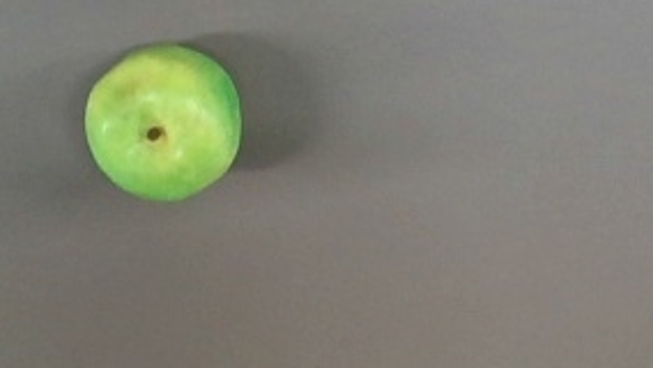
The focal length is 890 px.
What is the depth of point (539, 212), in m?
0.537
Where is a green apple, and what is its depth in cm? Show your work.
Position in the image: (164, 118)
Edges: (86, 121), (240, 121)
Size in pixels = 240 - 86 = 154 px
Physical size ≈ 7.7 cm
Distance from the camera = focal length * physical size / size in pixels = 890 * 7.7 / 154 = 44.5 cm
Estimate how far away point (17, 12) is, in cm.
49.5
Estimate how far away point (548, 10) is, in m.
0.499
